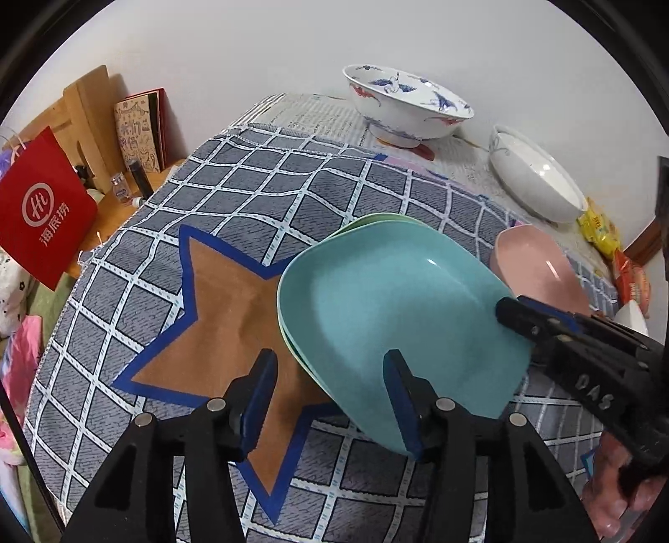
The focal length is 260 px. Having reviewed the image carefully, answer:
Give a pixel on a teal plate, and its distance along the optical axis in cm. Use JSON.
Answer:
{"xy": [397, 312], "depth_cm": 15.5}

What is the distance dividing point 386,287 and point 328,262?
0.04 meters

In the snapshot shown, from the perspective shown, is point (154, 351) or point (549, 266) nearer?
point (154, 351)

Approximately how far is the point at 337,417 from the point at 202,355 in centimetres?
8.9

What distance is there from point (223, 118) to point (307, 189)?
41.6cm

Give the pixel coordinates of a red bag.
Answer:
(41,209)

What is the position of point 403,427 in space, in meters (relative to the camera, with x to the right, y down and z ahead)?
(0.026, 0.049, 0.081)

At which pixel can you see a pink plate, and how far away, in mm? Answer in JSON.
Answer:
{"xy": [539, 267], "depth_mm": 214}

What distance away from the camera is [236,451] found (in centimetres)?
6.3

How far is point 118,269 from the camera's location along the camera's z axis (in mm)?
140

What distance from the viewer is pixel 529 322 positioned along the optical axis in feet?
0.37

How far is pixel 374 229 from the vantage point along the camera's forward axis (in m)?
0.16

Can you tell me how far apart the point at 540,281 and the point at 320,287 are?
9.25 inches

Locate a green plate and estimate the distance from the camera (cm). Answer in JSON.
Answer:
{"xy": [376, 217], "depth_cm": 17.3}

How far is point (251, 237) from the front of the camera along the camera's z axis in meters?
0.17

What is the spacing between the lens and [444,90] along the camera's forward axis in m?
0.27

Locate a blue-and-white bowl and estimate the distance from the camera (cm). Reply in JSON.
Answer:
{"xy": [406, 105], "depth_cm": 20.7}

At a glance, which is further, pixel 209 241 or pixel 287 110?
pixel 287 110

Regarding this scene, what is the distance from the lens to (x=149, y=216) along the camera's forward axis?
0.18m

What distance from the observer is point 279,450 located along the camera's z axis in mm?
126

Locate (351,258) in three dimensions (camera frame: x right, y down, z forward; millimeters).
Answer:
(13, -20, 161)

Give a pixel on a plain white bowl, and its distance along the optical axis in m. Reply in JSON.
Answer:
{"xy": [539, 188], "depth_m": 0.225}

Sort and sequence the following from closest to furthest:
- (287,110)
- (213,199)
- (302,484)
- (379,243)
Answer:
(302,484) < (379,243) < (213,199) < (287,110)
